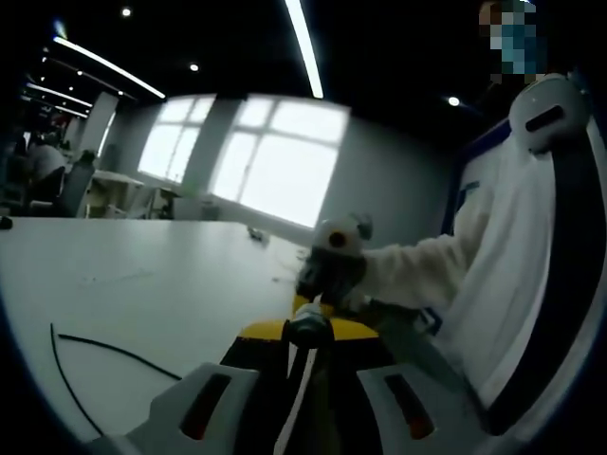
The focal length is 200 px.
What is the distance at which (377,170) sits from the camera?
2.332m

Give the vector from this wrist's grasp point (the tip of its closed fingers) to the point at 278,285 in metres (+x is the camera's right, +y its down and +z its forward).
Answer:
(-0.128, 0.193, 0.748)

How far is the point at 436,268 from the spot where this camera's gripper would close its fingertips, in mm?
334

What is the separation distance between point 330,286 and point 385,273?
0.144 m

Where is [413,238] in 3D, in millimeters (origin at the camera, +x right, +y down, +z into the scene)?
(1345, 117, 2288)

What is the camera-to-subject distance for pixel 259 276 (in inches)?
35.17

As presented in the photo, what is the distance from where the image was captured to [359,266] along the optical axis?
1.038 ft

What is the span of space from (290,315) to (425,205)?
7.625ft

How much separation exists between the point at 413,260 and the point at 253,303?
0.515 m

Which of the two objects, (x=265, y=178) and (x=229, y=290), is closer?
(x=229, y=290)

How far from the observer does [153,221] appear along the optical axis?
3.396 ft

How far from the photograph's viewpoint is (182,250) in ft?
2.690

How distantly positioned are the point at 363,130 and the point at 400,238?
1.472 metres

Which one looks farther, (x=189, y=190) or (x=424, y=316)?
(x=189, y=190)

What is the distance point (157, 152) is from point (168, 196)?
126.6 cm

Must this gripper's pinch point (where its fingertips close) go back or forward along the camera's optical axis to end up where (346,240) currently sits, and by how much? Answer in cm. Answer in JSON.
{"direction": "forward", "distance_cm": 17.1}

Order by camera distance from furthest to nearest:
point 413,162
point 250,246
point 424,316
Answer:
point 413,162 > point 424,316 > point 250,246

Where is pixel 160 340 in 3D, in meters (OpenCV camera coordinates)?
(-0.305, 0.234, 0.289)

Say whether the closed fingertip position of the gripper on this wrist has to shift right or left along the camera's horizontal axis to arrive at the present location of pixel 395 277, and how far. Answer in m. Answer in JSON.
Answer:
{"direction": "right", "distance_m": 0.170}

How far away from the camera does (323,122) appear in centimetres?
245.0

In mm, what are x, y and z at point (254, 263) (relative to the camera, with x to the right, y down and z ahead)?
(-277, 187, 1042)

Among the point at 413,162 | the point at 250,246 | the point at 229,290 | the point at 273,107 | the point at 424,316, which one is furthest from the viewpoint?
the point at 273,107

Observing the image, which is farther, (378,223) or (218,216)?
(218,216)

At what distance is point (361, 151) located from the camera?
235.7 centimetres

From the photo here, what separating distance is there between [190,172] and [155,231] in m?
2.315

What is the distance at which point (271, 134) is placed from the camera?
2574 millimetres

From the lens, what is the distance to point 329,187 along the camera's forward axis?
2447 mm
